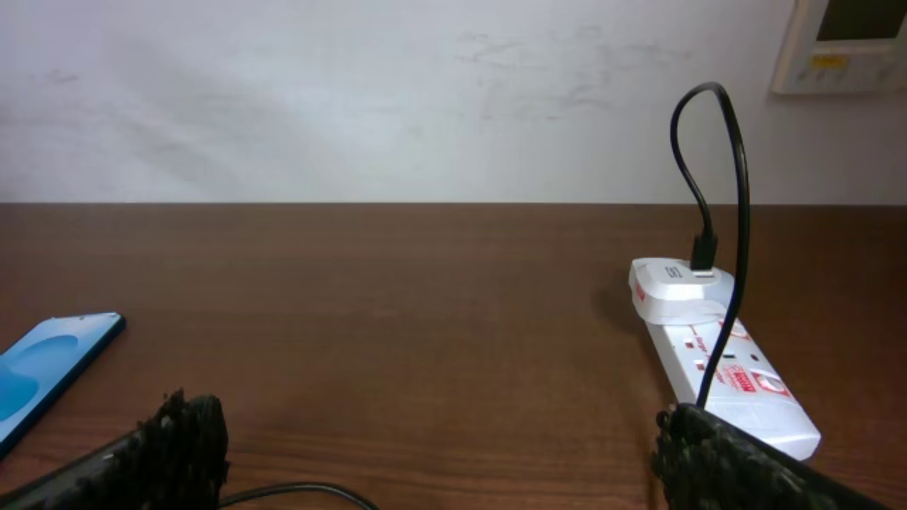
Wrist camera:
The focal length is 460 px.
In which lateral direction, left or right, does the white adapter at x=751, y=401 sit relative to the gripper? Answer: I'd say right.
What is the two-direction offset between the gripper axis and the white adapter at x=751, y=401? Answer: The in-plane displacement from the gripper axis to the white adapter at x=751, y=401 amounts to 18.5 cm to the right and 12.8 cm down.
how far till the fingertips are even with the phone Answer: 21.7 cm from the fingertips.
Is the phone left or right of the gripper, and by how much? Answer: 31.9 cm to the left to line up with the phone.
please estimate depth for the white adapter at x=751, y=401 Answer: It's roughly 28.0 cm from the lens.
